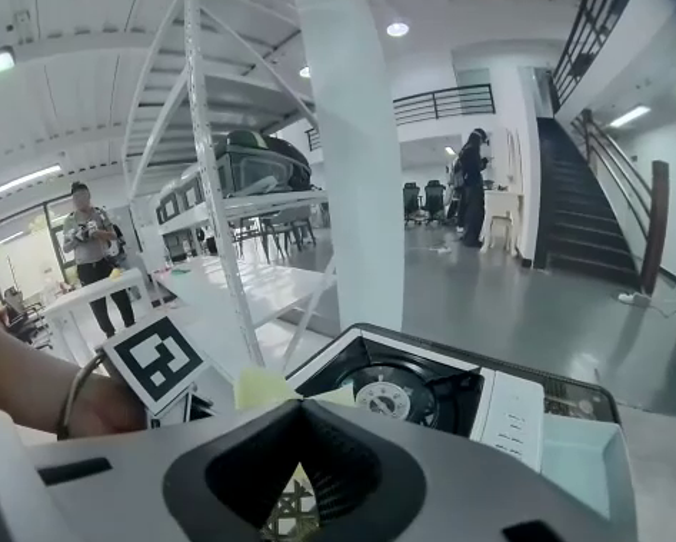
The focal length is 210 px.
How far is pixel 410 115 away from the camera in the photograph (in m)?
4.99

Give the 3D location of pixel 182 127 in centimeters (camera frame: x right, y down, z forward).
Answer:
(-65.0, -65.7, 72.0)

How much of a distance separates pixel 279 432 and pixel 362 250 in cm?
78.4

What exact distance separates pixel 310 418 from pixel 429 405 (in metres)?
0.22

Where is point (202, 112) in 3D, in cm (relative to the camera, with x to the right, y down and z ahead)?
(-33.8, -43.6, 44.3)

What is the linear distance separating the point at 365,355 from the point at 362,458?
282mm

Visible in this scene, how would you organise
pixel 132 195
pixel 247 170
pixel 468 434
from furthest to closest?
pixel 132 195 → pixel 247 170 → pixel 468 434

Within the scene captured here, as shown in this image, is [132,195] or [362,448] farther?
[132,195]

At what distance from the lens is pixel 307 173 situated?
0.86 meters

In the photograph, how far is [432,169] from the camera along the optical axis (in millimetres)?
4776

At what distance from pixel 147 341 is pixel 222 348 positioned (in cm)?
140.9

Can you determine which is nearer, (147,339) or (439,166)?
(147,339)

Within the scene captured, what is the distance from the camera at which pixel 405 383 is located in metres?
0.27

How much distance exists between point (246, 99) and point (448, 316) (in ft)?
5.82

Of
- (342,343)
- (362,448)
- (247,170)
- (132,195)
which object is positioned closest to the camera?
(362,448)

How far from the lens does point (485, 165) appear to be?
102.61 inches

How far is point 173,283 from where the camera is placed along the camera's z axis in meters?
1.28

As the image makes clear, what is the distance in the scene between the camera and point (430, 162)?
479.9 centimetres

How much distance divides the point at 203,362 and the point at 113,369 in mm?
71

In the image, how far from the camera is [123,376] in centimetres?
9.1

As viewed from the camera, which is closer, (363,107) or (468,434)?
(468,434)

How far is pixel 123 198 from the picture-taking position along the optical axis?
127.22 inches

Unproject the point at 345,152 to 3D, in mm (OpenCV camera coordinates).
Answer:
(34, -427, 745)
